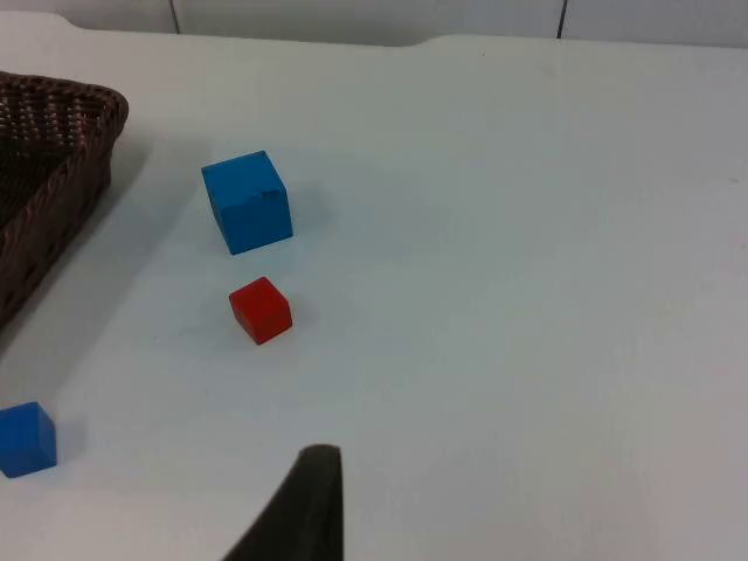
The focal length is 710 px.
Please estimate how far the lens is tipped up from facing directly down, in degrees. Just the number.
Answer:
42
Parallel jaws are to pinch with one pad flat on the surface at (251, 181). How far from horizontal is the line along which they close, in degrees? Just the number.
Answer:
89
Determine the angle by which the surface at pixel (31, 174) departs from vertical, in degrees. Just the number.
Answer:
89
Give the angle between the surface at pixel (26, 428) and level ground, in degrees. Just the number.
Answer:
6
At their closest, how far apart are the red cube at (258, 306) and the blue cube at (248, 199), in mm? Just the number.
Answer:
54
